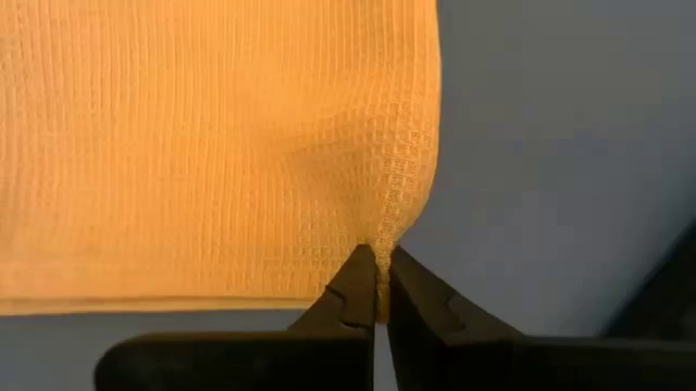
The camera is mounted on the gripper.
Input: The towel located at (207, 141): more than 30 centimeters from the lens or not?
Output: No
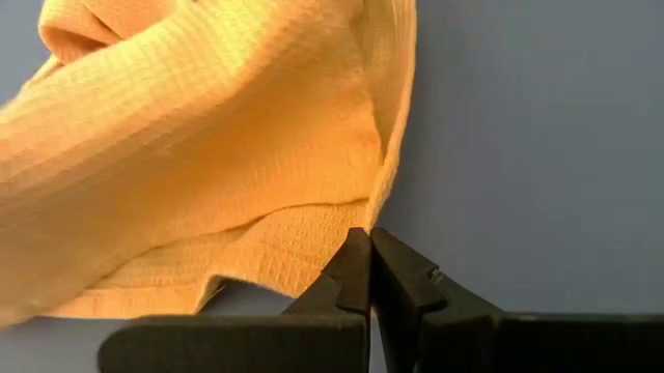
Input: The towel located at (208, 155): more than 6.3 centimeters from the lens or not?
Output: Yes
